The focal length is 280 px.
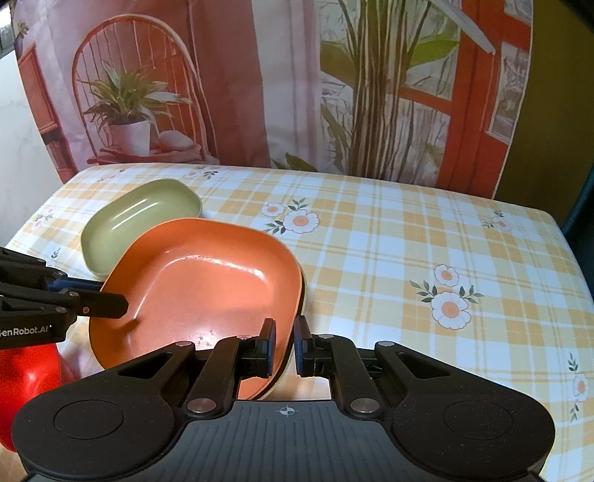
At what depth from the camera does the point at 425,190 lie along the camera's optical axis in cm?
34.4

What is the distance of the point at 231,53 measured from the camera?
1.111 feet

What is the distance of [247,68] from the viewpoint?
1.163 ft

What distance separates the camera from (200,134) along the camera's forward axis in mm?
478

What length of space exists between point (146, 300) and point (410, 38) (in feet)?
1.375

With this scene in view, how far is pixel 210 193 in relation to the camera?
355 millimetres

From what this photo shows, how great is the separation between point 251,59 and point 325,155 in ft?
0.653

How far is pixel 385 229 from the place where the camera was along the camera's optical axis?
285 millimetres

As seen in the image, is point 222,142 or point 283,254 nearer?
point 283,254

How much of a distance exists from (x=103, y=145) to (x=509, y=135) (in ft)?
2.808

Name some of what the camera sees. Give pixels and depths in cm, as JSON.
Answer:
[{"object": "tabletop", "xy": [408, 252], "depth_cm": 26.0}, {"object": "green plate", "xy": [141, 219], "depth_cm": 32.0}]

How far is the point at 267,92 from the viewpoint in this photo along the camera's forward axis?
379mm

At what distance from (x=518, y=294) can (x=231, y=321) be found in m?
0.275

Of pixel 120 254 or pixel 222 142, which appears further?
pixel 222 142

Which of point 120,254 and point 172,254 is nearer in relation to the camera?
point 172,254

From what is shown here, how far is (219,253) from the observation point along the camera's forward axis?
0.219 metres

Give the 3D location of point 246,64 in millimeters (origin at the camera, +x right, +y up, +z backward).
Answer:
(-61, 300, -348)

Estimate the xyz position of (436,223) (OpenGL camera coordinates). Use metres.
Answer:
(0.174, 0.042, -0.289)
